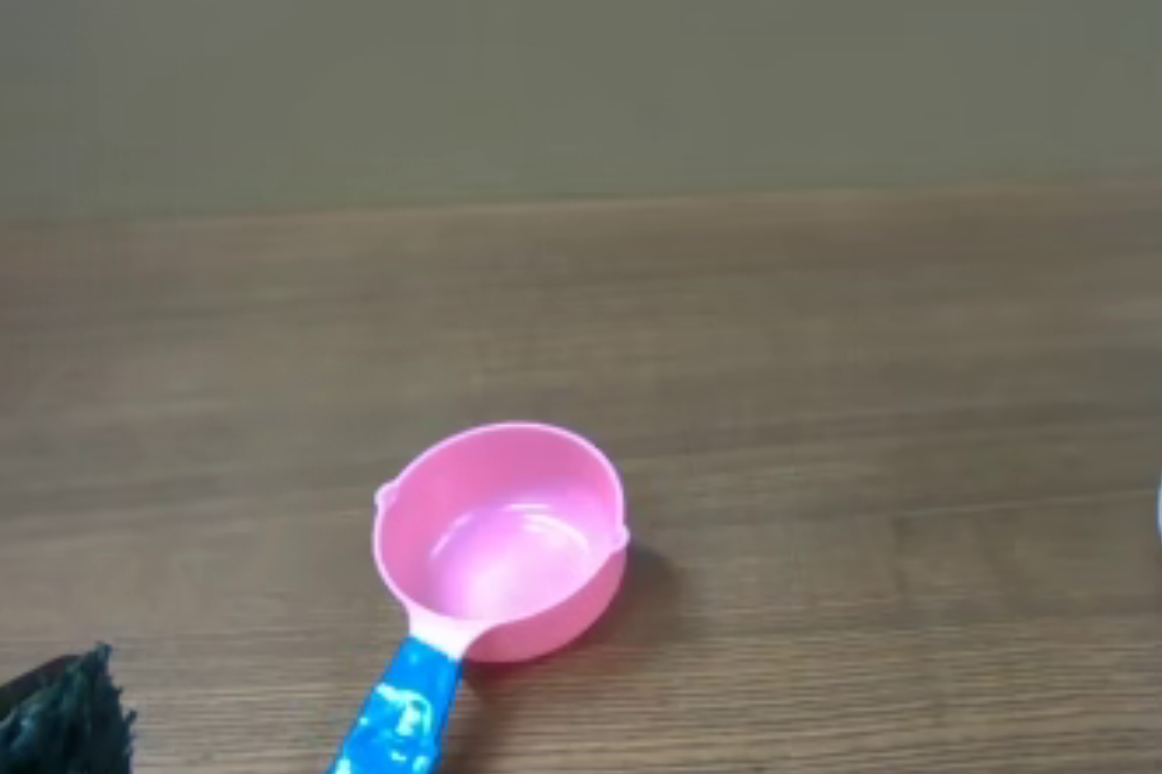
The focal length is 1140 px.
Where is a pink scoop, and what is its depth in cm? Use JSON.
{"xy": [505, 534], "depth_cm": 35.8}
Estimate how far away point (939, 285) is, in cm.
52.4
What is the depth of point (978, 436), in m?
0.42
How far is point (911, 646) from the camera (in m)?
0.33
